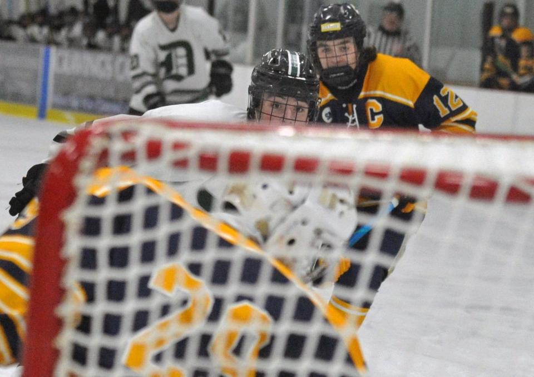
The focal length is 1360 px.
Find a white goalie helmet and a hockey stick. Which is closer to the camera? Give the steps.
White goalie helmet: pixel (315, 232), depth ≈ 366.0 cm
Hockey stick: pixel (373, 222), depth ≈ 480.4 cm
Comparison: 366.0 < 480.4
Closer: white goalie helmet
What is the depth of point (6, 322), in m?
3.557
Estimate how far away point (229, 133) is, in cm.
326.6
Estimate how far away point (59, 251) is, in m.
3.226
